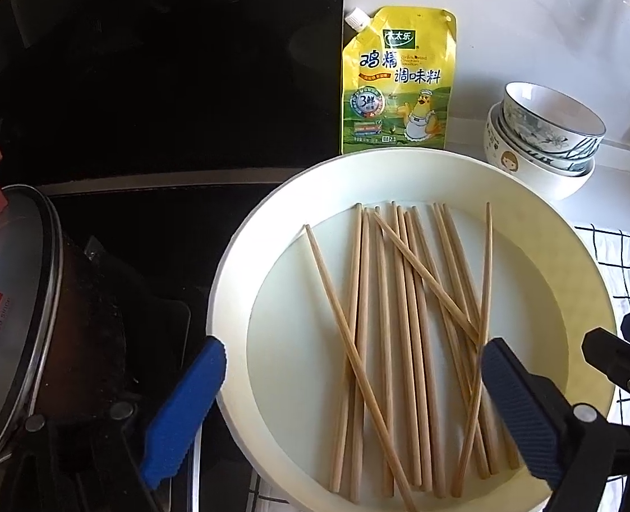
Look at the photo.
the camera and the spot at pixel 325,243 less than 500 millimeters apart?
yes

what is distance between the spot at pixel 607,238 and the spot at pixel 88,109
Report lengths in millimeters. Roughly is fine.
611

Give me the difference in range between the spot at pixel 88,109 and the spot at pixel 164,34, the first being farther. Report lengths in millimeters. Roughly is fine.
64

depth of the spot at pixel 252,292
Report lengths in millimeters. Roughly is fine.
261

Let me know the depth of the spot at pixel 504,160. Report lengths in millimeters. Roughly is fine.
301

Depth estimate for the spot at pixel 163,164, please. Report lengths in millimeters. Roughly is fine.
368

